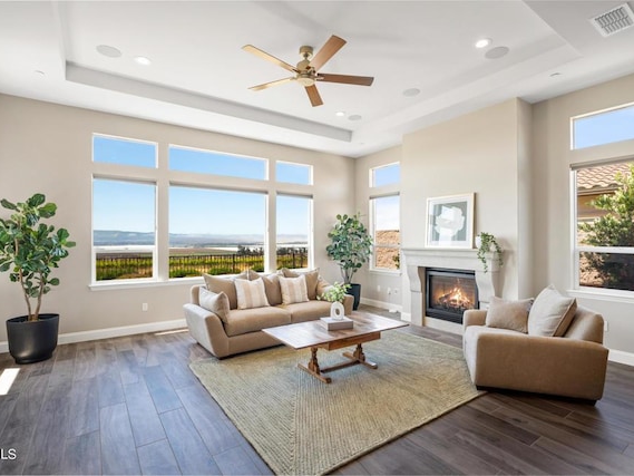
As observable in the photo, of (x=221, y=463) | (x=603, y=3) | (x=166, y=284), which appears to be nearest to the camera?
(x=221, y=463)

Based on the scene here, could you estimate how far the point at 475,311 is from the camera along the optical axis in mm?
3764

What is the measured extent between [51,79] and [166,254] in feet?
8.57

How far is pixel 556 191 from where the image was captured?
167 inches

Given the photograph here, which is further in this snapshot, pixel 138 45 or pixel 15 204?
pixel 15 204

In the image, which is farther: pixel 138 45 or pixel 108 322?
pixel 108 322

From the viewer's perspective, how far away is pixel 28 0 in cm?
256

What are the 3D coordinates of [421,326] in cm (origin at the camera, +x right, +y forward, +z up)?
(171, 535, -143)

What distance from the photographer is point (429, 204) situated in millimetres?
5325

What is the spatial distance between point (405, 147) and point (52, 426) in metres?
5.63

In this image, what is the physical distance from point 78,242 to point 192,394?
3.01 metres

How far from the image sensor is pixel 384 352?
4.06 meters

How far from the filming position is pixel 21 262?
12.5 ft

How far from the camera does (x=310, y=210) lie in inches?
273

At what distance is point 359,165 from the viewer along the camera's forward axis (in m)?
7.43

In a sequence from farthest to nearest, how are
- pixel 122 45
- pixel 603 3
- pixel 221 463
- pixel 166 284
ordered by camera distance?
pixel 166 284, pixel 122 45, pixel 603 3, pixel 221 463

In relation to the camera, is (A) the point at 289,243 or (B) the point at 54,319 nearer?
(B) the point at 54,319

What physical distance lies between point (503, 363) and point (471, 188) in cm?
269

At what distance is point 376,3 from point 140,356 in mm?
4485

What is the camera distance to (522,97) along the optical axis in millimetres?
4259

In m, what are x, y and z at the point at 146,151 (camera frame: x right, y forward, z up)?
(-2.65, 5.23, 1.35)

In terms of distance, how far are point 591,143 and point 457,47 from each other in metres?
2.16

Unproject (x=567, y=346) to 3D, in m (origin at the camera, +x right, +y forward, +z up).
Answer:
(2.10, 2.72, -0.91)
